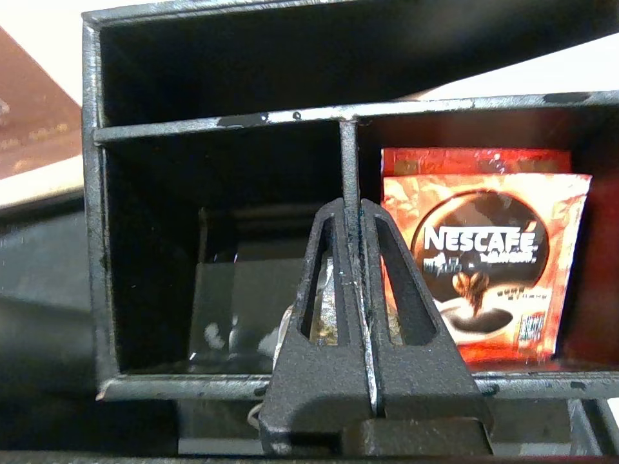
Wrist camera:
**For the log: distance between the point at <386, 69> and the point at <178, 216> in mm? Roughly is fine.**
about 99 millimeters

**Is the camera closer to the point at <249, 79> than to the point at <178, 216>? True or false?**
true

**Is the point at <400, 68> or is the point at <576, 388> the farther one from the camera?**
the point at <400, 68>

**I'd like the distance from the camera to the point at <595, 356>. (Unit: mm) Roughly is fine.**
about 122 millimeters

